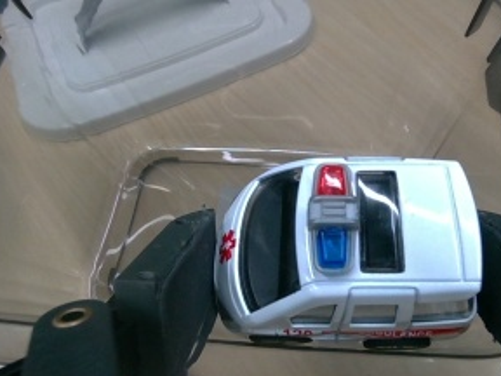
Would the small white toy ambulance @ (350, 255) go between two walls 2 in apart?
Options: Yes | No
Yes
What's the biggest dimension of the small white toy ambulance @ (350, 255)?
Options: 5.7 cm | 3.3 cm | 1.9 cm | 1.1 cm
5.7 cm
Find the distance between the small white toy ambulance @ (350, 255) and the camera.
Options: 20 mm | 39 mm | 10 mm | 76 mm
76 mm
